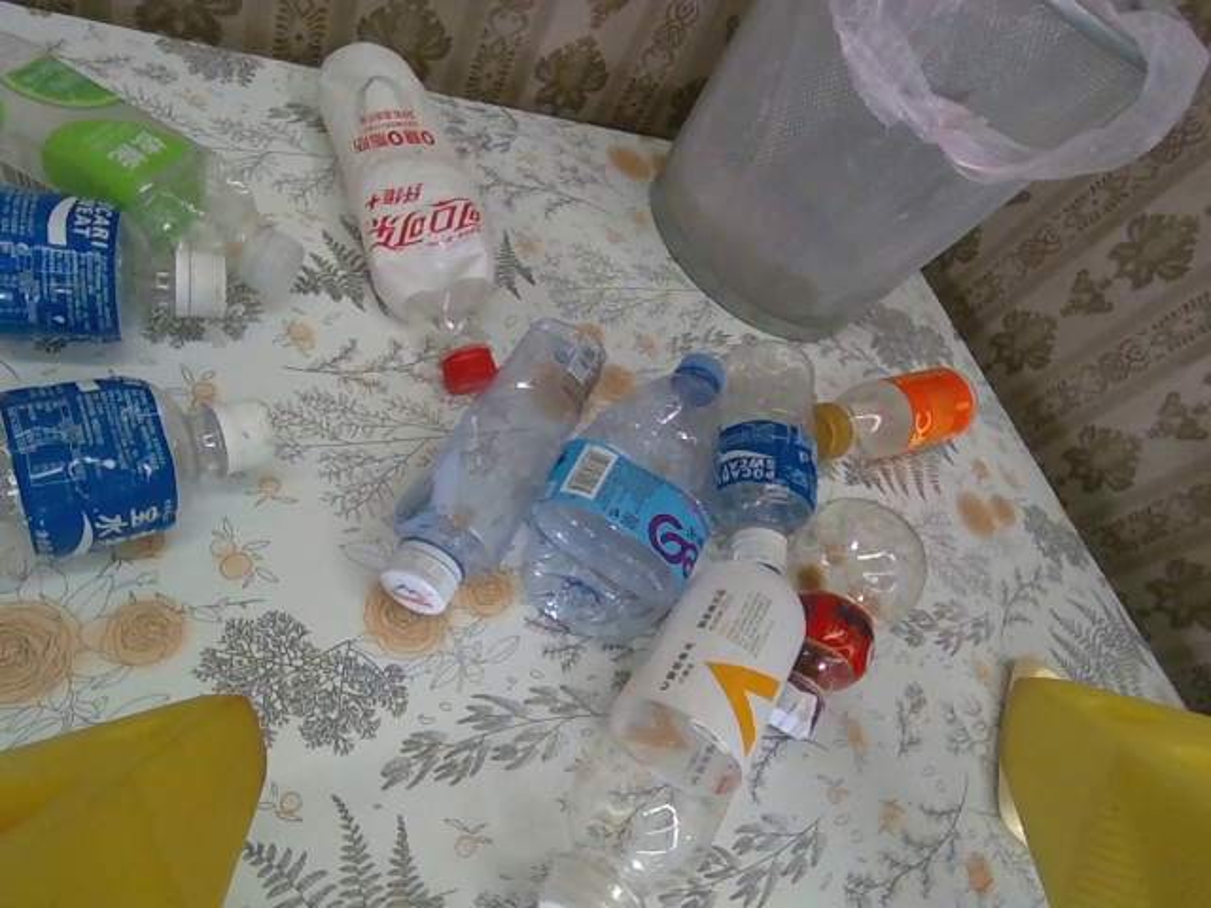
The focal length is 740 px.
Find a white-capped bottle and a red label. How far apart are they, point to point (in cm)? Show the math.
White-capped bottle: at (103, 454), depth ≈ 26.4 cm
Red label: at (839, 625), depth ≈ 39.7 cm
Offset across the image ≈ 32.0 cm
Depth offset = 39.7 - 26.4 = 13.3 cm
Distance = sqrt(offset across the image^2 + depth offset^2) = sqrt(32.0^2 + 13.3^2) = 34.7 cm
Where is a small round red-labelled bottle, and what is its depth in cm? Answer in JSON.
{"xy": [859, 557], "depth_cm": 42.9}
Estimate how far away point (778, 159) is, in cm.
48.6
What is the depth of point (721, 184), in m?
0.53
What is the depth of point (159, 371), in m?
0.35
